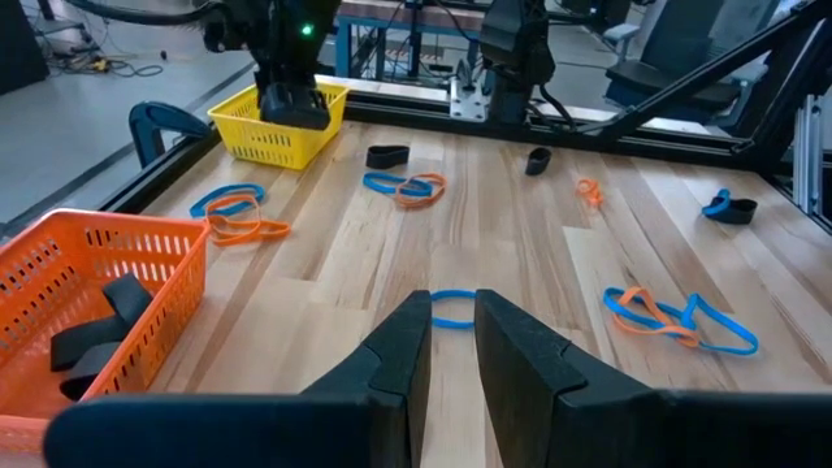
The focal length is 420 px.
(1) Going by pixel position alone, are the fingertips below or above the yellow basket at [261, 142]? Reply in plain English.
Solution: In the frame, the fingertips are below the yellow basket at [261, 142].
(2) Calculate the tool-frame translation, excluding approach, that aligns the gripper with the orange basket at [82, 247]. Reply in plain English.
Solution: The alignment correction needed for the orange basket at [82, 247] in the tool frame is 25.4 centimeters left and 5.4 centimeters down.
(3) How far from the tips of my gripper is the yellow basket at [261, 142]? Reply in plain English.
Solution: The gap from the gripper tips to the yellow basket at [261, 142] is around 41.4 centimeters.
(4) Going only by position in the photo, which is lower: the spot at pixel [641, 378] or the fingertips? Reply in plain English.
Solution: In the photo, the spot at pixel [641, 378] appears lower than the fingertips.
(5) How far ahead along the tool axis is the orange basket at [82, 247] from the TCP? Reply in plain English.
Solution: In the gripper's forward direction, the gap from the tips to the orange basket at [82, 247] measures 18.3 centimeters.
